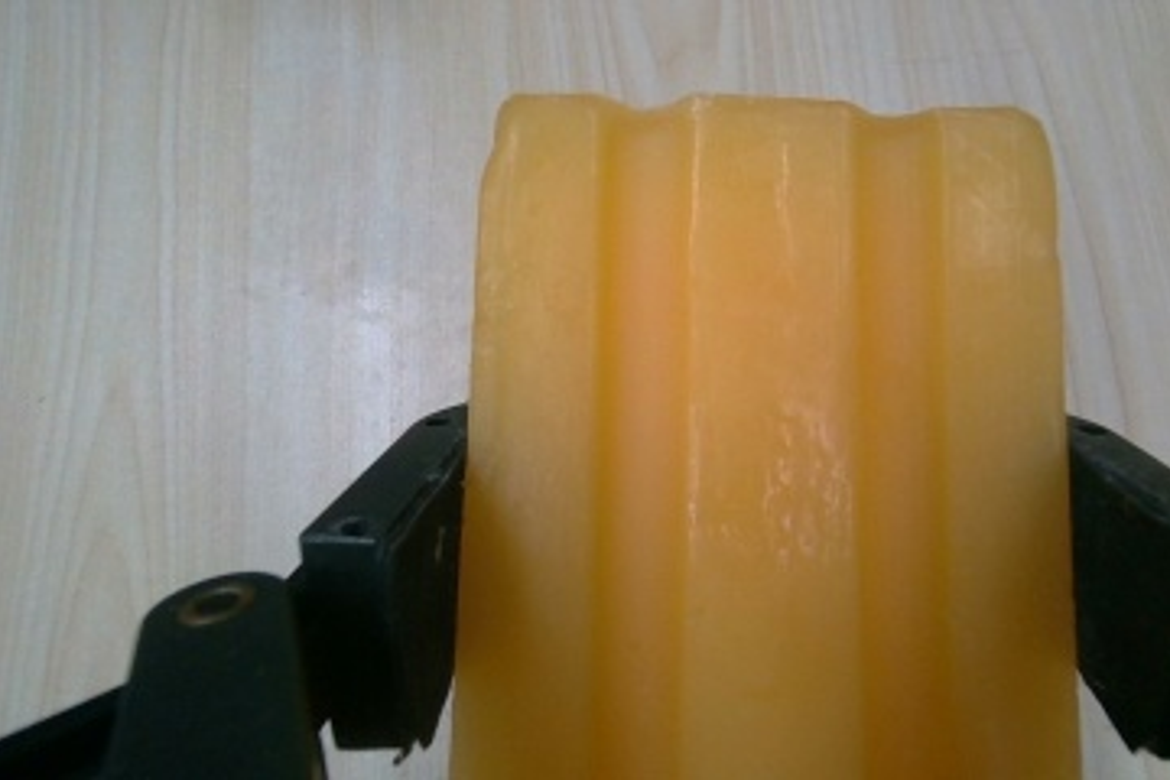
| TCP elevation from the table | 100 mm |
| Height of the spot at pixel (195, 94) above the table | 0 mm |
